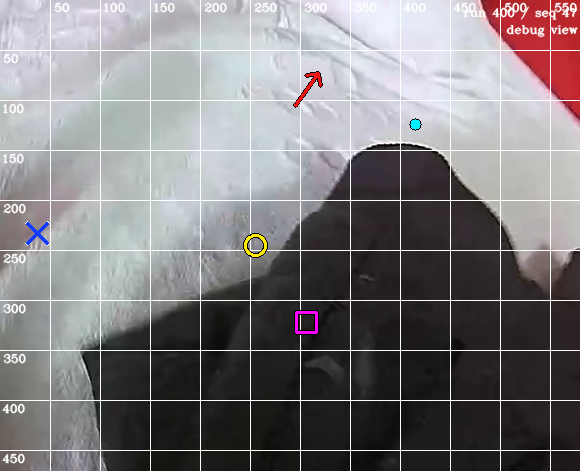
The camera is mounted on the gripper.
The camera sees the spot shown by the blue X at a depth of one hundred forty-three millimetres.
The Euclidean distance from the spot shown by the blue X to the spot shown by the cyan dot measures two hundred thirty-eight millimetres.
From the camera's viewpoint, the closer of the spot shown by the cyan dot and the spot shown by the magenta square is the spot shown by the magenta square.
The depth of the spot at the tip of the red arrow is two hundred ninety-one millimetres.
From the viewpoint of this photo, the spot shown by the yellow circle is one hundred eighty-eight millimetres away.
